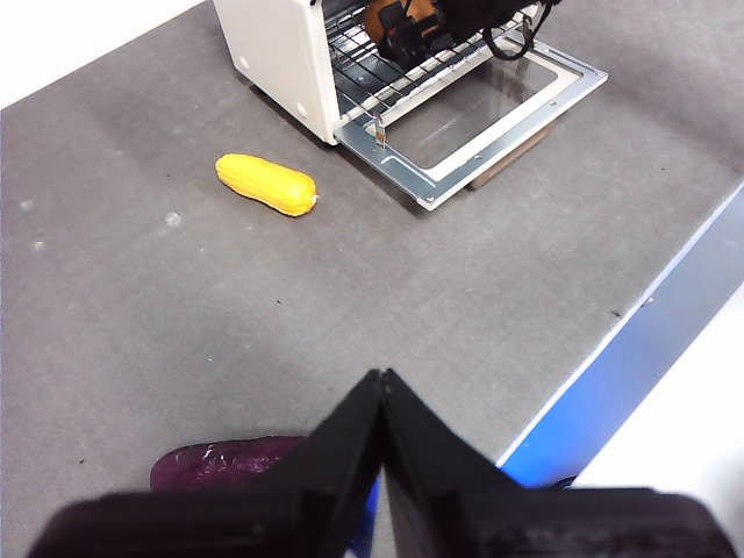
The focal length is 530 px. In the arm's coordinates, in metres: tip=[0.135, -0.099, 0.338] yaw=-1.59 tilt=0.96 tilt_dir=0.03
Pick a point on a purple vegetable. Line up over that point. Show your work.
Purple vegetable: at (222, 464)
Going straight down, the gripper lands: below the picture
Offset right in the picture ≈ -0.146 m
Offset up in the picture ≈ 0.069 m
Picture right, in the arm's axes = (cos(yaw), sin(yaw)) = (cos(-1.59), sin(-1.59)) = (-0.019, -1.000)
Picture up, in the arm's axes = (-sin(yaw), cos(yaw)) = (1.000, -0.019)
Move = offset right · picture right + offset up · picture up = -0.146 · (-0.019, -1.000) + 0.069 · (1.000, -0.019) = (0.072, 0.145) m
New position = tip + move = (0.135, -0.099) + (0.072, 0.145) = (0.207, 0.046) m
Distance to move = √(0.072² + 0.145²) = 0.162 m
Lined up before moving (within 0.02 m)? 0.162 ≥ 0.02, so no
